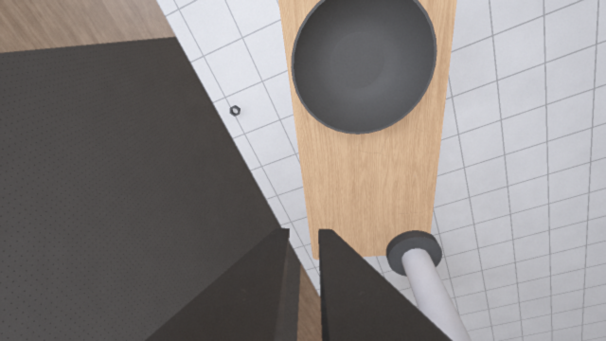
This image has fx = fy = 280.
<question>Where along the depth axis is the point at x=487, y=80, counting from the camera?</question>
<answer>From where the picture was taken, the point at x=487, y=80 is about 36.4 cm away.</answer>
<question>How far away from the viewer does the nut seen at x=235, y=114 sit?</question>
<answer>Looking through the camera, the nut seen at x=235, y=114 is about 38.9 cm away.</answer>
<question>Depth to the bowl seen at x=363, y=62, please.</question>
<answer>The bowl seen at x=363, y=62 has a depth from the camera of 35.2 cm.</answer>
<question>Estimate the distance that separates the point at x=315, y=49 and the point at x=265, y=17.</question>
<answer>The vector from the point at x=315, y=49 to the point at x=265, y=17 has a length of 7.1 cm.</answer>
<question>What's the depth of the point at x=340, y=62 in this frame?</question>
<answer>The distance from the camera to the point at x=340, y=62 is 35.3 cm.</answer>
